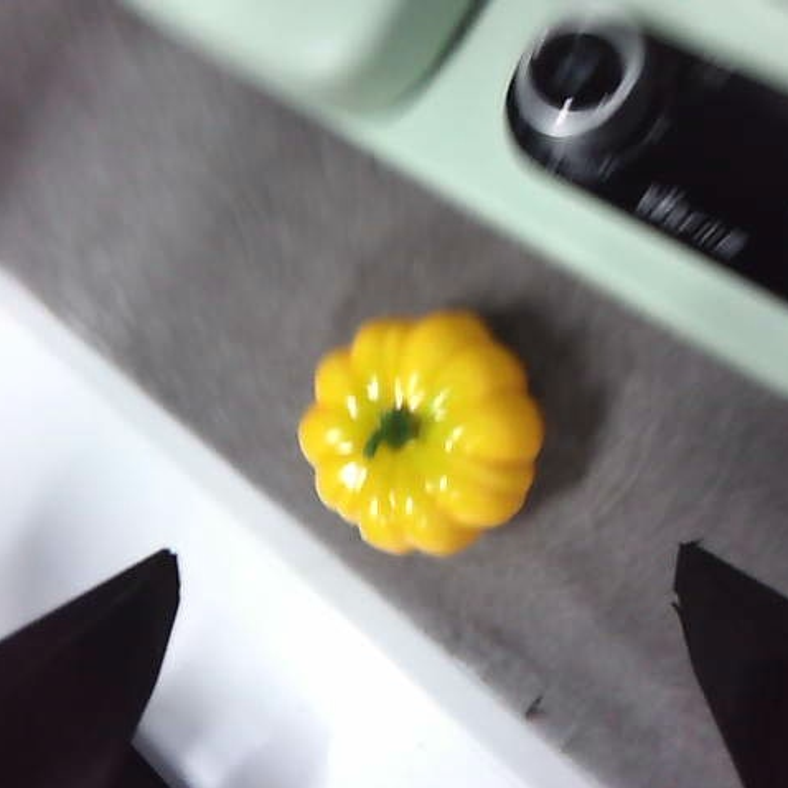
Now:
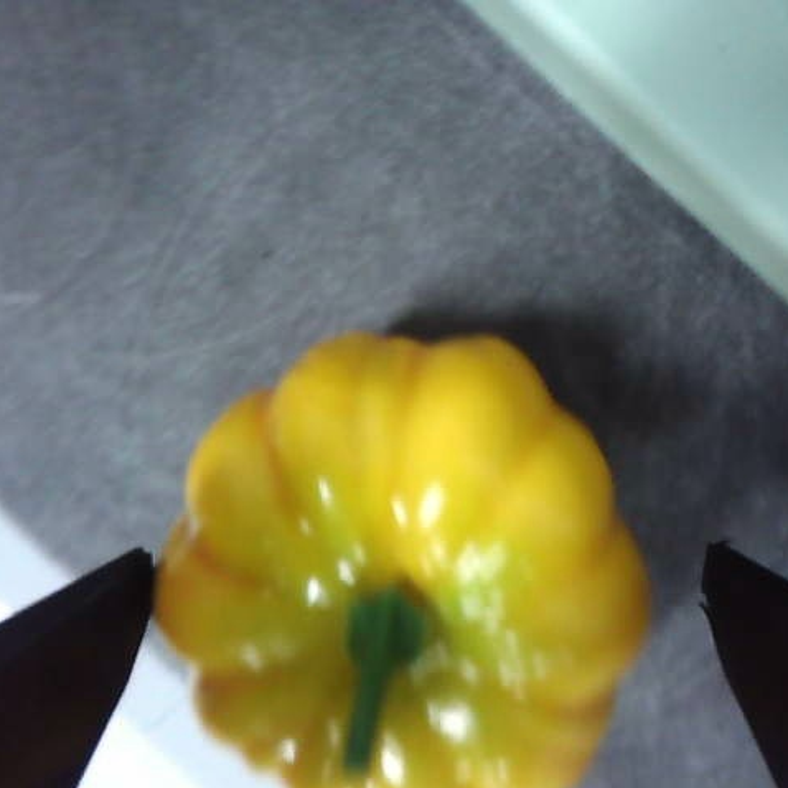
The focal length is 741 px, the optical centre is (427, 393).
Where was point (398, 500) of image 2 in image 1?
[398, 378]
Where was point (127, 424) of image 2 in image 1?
[292, 406]
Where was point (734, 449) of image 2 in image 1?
[609, 372]
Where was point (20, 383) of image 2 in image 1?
[239, 392]
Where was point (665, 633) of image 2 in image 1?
[587, 487]
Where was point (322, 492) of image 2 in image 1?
[368, 378]
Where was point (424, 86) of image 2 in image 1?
[428, 210]
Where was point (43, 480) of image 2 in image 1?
[250, 444]
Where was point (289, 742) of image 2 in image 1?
[352, 487]
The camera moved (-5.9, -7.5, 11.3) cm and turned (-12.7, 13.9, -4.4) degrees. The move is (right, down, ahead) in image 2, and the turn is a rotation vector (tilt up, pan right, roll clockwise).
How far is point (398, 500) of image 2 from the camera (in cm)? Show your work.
Same point in image 1: (398, 378)
Lens distortion: small
Without the rotation = (398, 378) rotated by (12.7, -13.9, 4.4) degrees = (216, 196)
Parallax in y = 196 − 500 = -304 px
Pixels from centre = 196 − 393 = -197 px
Depth = (focal length × move down − pixels from centre × move ahead) ÷ parallax = (741 × (-7.5) − (-197) × 11.3) ÷ (-304) = (-5557.5 − (-2226.1)) ÷ (-304) = -3331.4 ÷ (-304) = 11.0 cm
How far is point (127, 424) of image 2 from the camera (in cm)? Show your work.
Same point in image 1: (292, 406)
Lens distortion: small
Without the rotation = (292, 406) rotated by (12.7, -13.9, 4.4) degrees = (93, 214)
Parallax in y = 214 − 424 = -210 px
Pixels from centre = 214 − 393 = -179 px
Depth = (focal length × move down − pixels from centre × move ahead) ÷ parallax = (741 × (-7.5) − (-179) × 11.3) ÷ (-210) = (-5557.5 − (-2022.7)) ÷ (-210) = -3534.8 ÷ (-210) = 16.8 cm
